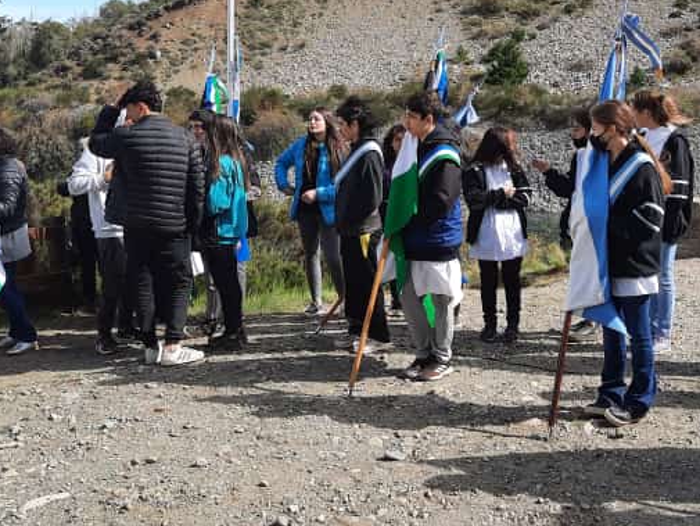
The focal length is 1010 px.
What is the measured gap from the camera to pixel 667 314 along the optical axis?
24.5ft

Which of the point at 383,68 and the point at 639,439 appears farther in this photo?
the point at 383,68

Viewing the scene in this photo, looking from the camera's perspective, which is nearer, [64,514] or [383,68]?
[64,514]

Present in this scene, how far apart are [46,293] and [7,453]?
3712 millimetres

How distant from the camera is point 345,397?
6.47m

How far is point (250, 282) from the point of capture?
1075cm

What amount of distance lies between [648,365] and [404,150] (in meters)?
2.01

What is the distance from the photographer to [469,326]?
849cm

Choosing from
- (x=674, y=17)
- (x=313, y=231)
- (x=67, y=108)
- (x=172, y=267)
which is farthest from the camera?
(x=674, y=17)

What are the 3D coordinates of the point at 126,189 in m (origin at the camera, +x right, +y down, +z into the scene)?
(-1.51, -0.50, 6.97)

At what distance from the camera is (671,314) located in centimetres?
748

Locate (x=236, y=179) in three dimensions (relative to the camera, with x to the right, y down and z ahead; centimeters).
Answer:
(-82, -61, 736)

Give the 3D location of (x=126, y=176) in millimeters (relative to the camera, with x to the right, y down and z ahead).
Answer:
(-1504, -588, 6947)

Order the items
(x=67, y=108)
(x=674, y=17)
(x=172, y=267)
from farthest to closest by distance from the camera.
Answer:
(x=674, y=17) → (x=67, y=108) → (x=172, y=267)

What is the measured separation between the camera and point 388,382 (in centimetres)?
677

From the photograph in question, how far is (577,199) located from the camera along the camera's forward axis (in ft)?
19.0

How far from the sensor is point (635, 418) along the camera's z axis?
5797 mm

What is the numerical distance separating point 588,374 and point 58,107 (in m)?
36.5

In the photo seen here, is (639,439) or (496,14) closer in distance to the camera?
(639,439)

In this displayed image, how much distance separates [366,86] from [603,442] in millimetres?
40798

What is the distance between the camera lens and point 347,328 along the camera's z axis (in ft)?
27.5

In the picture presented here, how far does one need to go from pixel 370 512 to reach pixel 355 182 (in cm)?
301

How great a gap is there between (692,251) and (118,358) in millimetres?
8335
